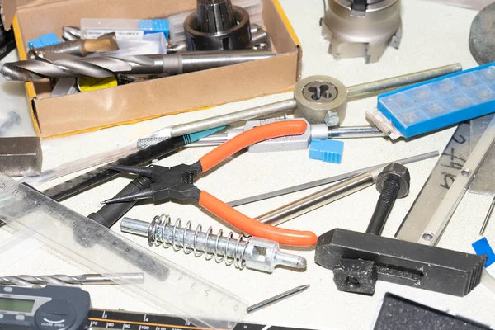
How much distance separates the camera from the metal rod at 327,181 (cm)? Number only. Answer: 73.2
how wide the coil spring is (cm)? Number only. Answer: 2.1
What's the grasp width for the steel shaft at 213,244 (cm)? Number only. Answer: 2.0
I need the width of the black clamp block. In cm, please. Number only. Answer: 2.7
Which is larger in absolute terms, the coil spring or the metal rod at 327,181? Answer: metal rod
